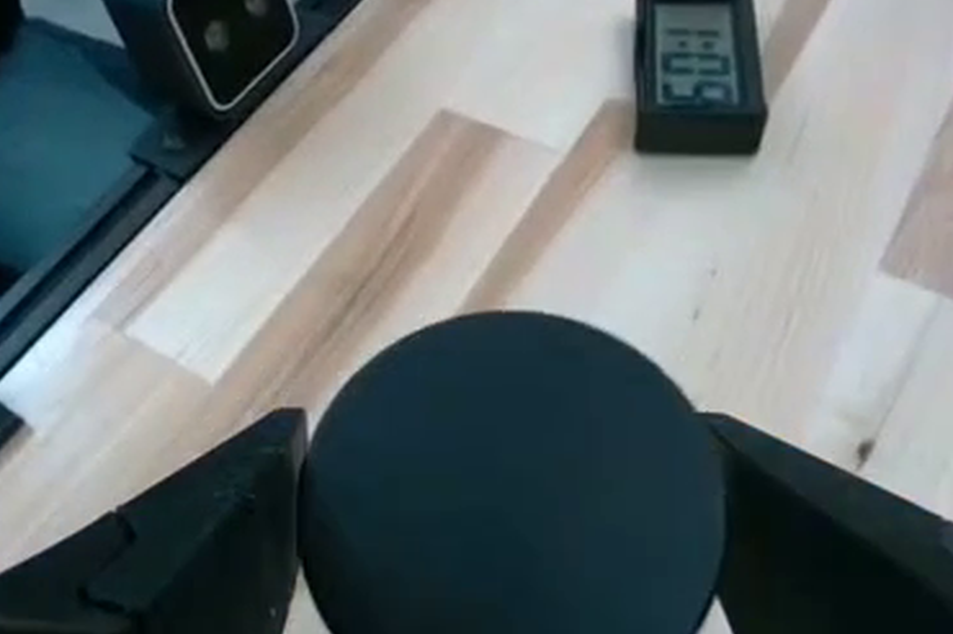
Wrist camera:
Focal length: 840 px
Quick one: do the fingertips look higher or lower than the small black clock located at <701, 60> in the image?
Lower.
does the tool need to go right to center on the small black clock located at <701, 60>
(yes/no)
Yes.
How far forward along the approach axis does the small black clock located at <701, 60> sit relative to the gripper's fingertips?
15.6 cm.
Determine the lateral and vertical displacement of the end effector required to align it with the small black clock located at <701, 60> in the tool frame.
7.1 cm to the right, 3.6 cm up.
